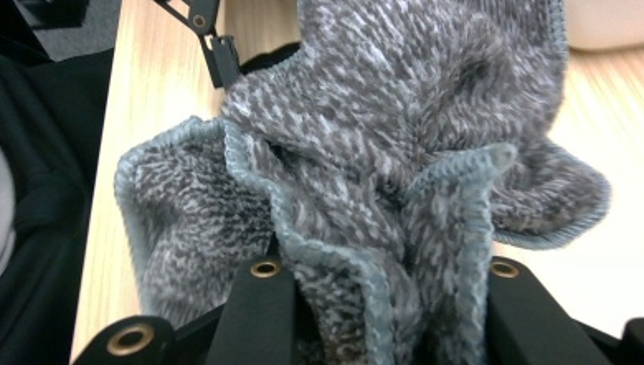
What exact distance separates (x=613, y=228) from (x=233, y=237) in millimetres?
170

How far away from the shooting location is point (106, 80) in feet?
0.98

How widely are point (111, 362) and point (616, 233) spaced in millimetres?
198

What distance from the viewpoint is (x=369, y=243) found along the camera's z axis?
84mm

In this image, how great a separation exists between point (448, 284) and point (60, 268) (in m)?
0.22

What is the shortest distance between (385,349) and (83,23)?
135.5cm

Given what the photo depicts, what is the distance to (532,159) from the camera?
117 mm

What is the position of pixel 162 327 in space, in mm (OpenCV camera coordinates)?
(-27, 25, 61)

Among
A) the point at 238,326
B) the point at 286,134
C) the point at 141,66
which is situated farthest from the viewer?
the point at 141,66

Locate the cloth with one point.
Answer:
(378,154)

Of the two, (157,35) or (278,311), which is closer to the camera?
(278,311)

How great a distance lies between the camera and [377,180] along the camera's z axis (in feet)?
0.30

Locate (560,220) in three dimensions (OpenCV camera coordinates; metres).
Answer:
(0.072, 0.012, 0.106)

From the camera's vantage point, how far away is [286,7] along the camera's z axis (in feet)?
0.75

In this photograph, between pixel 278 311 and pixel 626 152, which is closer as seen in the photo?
pixel 278 311

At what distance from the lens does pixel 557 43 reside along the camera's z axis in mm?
137

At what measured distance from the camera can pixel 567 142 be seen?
181 millimetres

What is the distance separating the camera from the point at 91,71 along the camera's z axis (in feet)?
1.00
